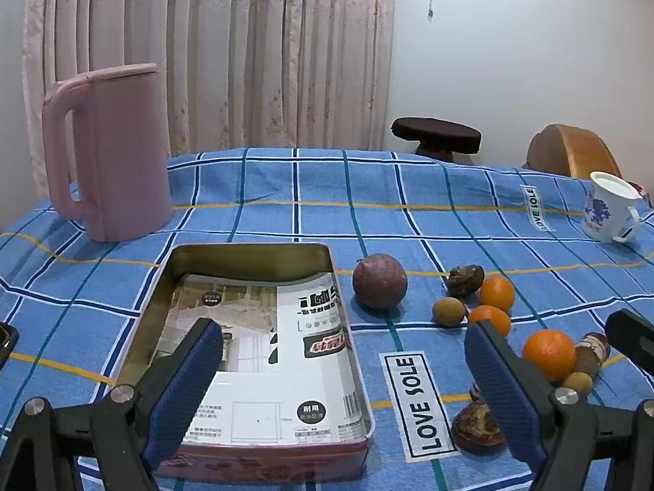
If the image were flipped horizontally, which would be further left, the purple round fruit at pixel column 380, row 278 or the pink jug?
the purple round fruit
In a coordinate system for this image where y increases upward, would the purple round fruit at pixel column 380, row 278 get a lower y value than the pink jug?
yes
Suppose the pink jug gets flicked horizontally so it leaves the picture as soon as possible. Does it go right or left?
left
